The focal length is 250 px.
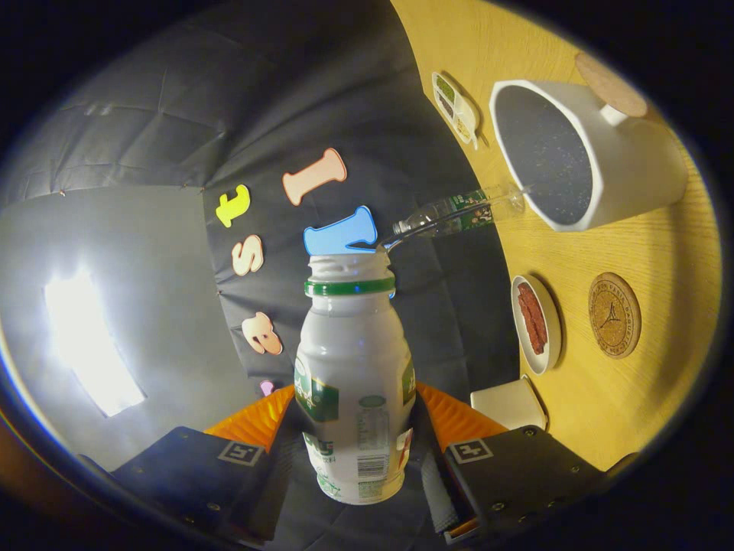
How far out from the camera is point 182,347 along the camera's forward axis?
105.8cm

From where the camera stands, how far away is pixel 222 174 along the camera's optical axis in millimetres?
983

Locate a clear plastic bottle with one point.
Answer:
(456, 214)

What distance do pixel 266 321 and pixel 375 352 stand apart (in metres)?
1.117

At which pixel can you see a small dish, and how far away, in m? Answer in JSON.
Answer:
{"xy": [455, 106], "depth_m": 0.368}

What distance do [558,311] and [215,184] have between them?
4.600 feet

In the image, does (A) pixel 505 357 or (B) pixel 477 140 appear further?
(A) pixel 505 357

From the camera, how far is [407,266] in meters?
0.809

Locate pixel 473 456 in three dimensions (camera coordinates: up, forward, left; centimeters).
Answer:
(-6.5, 5.4, -3.5)

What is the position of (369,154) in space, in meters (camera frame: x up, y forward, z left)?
(0.485, 0.781, -0.012)

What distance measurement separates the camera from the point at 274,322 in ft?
3.487

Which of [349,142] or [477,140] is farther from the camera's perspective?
[349,142]

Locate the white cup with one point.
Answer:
[617, 164]

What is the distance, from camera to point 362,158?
793mm

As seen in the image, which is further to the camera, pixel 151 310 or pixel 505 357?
pixel 151 310

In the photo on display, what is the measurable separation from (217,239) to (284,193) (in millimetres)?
500

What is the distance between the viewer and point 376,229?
83.2 centimetres

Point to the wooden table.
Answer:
(658, 252)

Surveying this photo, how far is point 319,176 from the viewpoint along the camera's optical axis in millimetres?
853

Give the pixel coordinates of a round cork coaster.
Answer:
(615, 315)

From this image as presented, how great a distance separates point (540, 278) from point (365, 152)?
719 millimetres

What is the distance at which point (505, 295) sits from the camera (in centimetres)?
70.1

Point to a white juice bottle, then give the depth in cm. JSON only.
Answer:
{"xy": [354, 366], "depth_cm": 8.8}
